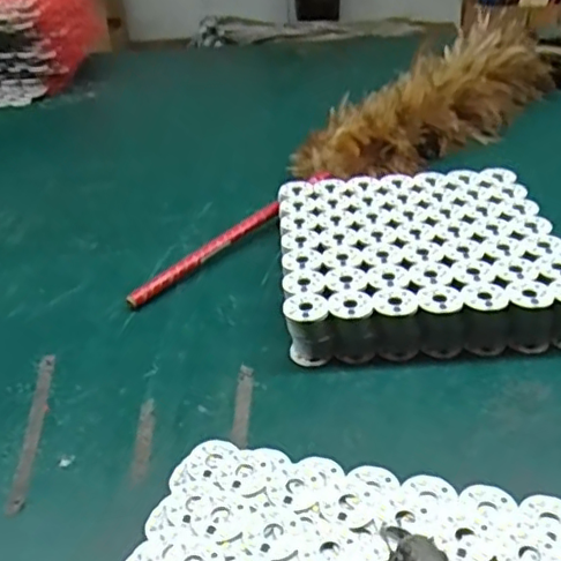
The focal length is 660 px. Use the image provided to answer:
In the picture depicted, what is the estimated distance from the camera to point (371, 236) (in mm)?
532

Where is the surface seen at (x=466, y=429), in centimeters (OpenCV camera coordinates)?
(11.5, 9.2, 40.3)

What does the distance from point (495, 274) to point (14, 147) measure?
723 mm

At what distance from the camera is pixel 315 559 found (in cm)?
32.7

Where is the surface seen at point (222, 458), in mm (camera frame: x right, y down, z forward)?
(-34, 104, 384)

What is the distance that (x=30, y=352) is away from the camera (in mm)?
496

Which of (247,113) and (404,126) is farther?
(247,113)

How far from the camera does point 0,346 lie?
1.658 ft

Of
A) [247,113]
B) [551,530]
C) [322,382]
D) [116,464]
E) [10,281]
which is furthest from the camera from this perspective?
[247,113]

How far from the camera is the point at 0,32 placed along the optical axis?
979mm

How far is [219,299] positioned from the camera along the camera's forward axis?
0.532 m

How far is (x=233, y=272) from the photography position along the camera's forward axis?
1.857ft

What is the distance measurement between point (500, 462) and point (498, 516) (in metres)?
0.044

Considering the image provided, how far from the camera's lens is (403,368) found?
45.2 centimetres

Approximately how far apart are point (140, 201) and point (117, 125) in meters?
0.247

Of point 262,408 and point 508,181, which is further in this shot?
point 508,181

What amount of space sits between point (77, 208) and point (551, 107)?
602mm

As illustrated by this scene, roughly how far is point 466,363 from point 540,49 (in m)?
0.587

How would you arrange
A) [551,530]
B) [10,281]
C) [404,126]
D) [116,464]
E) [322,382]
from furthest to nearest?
[404,126] > [10,281] > [322,382] > [116,464] > [551,530]

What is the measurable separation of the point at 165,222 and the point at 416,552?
1.611 ft

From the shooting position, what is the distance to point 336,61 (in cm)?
109.1

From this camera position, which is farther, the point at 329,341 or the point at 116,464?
the point at 329,341

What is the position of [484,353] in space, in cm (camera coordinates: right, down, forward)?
(14.5, 5.2, 46.8)
